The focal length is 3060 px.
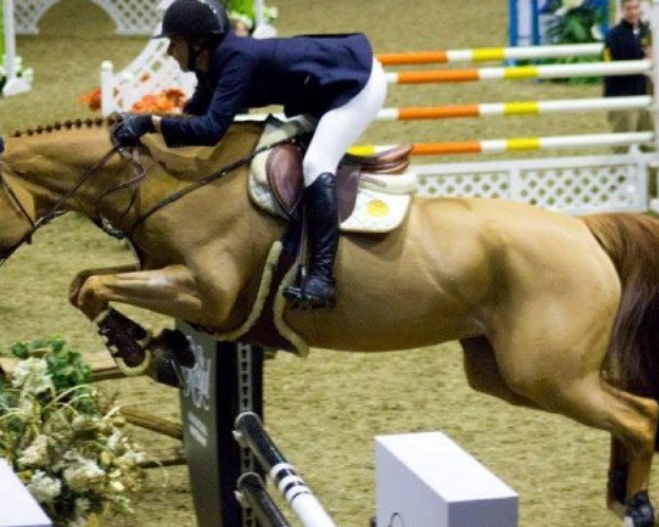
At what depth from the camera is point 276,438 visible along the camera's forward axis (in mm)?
11987

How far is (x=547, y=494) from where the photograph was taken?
1070 cm

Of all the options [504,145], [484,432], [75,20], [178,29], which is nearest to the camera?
[178,29]

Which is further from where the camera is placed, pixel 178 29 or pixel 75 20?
pixel 75 20

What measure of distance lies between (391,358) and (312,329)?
213 inches

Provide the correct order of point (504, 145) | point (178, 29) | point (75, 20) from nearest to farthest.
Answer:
point (178, 29)
point (504, 145)
point (75, 20)

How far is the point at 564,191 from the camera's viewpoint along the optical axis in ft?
64.4

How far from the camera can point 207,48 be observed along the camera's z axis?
28.3 feet

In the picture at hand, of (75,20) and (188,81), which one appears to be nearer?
(188,81)

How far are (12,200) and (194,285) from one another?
574 millimetres

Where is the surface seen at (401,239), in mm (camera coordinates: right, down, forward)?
(211, -72, 8990)

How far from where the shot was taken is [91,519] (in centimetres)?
854

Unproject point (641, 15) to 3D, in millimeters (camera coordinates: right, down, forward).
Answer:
(2095, -1670, 20591)

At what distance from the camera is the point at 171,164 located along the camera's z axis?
889 centimetres

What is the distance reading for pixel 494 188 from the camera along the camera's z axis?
19.5m

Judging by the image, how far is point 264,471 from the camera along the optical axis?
329 inches

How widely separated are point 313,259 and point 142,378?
5351 millimetres

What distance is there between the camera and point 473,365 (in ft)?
31.4

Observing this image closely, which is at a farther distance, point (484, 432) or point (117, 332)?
point (484, 432)

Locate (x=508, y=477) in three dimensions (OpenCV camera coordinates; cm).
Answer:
(65, 77, 1103)

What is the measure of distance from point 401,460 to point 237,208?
14.6 ft

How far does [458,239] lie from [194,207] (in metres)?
0.82

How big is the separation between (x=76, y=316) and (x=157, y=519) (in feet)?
16.8
